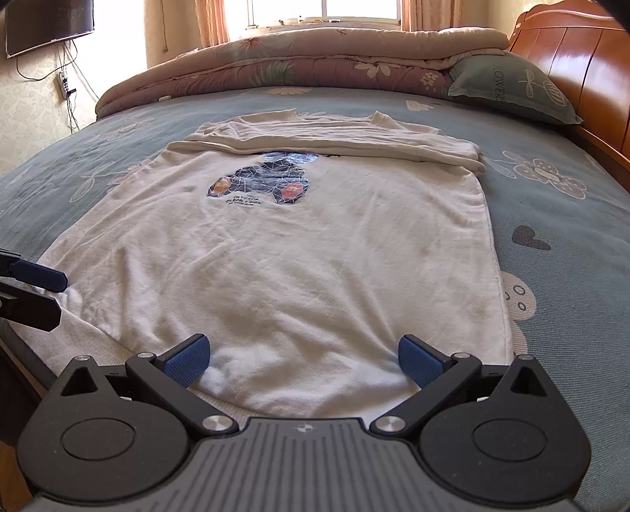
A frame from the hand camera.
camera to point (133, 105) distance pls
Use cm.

105.0cm.

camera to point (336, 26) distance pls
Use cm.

181.9cm.

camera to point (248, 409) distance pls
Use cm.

12.1cm.

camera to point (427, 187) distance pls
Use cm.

26.0cm.

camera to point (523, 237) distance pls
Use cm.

20.3cm.

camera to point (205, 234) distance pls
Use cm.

22.1cm.

